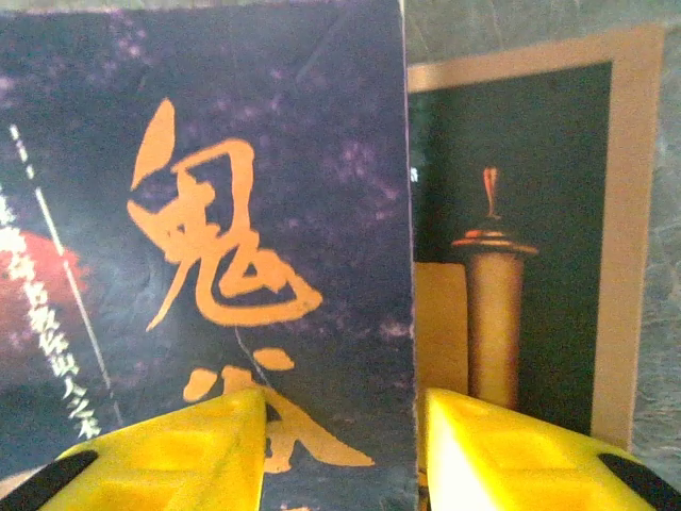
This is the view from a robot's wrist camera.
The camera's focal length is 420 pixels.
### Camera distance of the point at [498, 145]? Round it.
8cm.

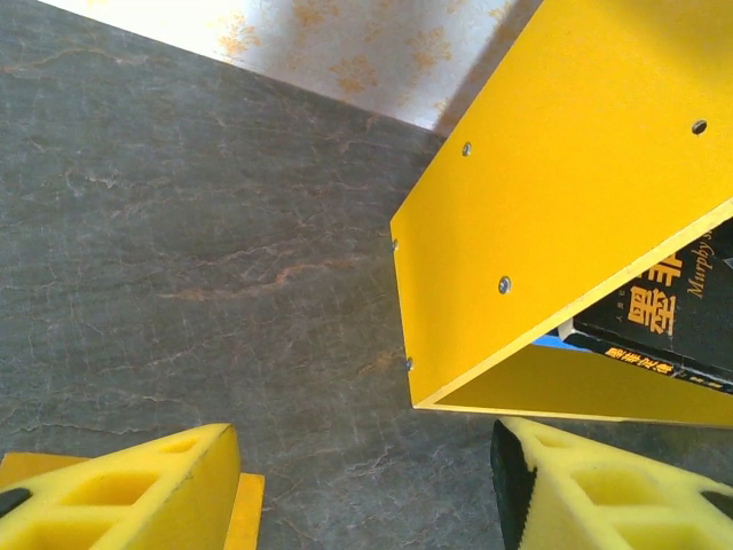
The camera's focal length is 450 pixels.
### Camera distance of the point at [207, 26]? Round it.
49cm.

